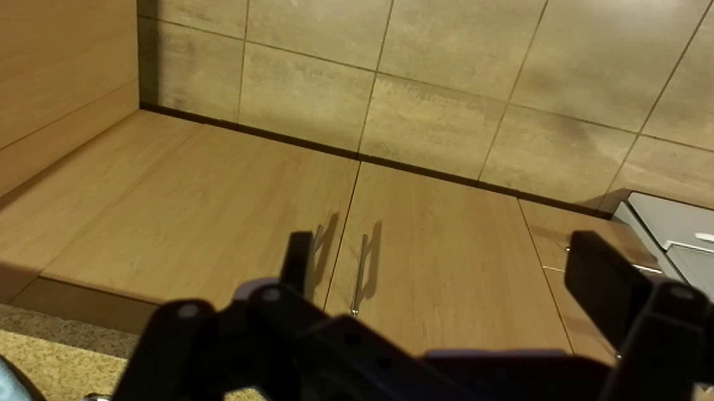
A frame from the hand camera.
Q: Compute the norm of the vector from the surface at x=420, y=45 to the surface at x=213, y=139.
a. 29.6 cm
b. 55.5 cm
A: b
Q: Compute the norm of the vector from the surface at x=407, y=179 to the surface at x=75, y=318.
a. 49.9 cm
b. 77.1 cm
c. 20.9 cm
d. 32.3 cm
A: b
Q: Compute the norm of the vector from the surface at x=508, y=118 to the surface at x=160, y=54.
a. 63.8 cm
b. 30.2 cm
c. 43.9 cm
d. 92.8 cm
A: d
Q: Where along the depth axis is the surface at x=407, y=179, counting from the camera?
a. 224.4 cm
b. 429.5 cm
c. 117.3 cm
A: c
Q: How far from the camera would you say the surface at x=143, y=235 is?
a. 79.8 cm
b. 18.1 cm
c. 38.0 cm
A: a
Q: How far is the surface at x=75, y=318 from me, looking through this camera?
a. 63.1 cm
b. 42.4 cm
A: a
